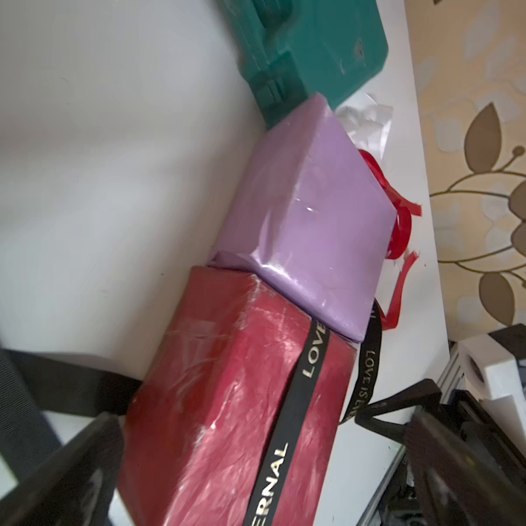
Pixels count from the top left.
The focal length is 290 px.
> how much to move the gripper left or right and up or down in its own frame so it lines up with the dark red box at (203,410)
3.2 centimetres to the left; 4.3 centimetres down
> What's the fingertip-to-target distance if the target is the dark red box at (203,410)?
6.7 centimetres
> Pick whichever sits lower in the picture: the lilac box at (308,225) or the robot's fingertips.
the robot's fingertips
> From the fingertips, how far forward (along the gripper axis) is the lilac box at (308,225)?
12.9 centimetres
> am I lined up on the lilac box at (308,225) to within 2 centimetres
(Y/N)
N
